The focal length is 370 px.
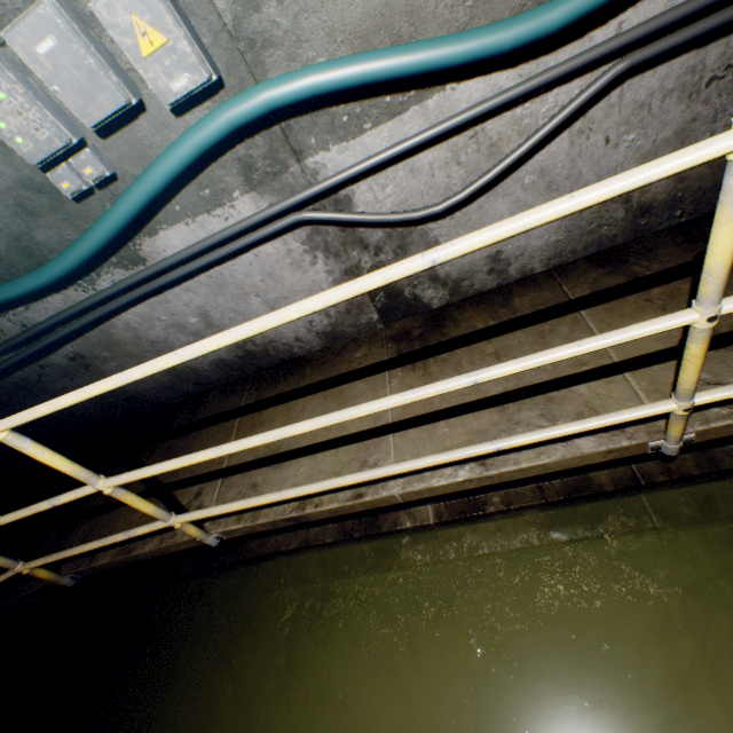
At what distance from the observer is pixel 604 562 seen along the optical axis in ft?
7.10

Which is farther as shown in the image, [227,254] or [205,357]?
[205,357]

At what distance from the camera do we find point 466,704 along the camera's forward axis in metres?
2.00

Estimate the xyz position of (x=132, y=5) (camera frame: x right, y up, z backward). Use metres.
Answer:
(-0.92, 1.43, -1.45)

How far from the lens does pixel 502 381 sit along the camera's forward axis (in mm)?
2096

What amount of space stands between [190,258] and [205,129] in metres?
0.81

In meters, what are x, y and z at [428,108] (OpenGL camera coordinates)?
(0.32, 1.32, -1.88)

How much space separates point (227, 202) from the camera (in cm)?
220

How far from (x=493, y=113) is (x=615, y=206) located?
1002 mm

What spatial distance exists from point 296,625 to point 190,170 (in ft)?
10.1

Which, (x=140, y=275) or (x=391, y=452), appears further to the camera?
(x=140, y=275)

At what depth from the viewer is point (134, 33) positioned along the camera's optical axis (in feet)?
4.96

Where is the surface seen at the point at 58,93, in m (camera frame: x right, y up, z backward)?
(-1.38, 1.23, -1.65)

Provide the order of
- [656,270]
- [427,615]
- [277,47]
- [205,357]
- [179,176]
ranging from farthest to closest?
1. [205,357]
2. [427,615]
3. [656,270]
4. [179,176]
5. [277,47]

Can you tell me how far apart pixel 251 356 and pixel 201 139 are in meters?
1.67

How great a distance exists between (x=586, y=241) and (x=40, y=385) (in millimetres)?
4369

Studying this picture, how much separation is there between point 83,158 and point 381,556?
297 centimetres

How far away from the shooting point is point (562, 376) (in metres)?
1.96

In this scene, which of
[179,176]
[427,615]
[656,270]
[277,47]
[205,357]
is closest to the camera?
[277,47]

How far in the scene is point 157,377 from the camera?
3.20 metres

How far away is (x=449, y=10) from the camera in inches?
63.6

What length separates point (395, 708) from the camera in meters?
2.12

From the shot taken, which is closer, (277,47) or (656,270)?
(277,47)
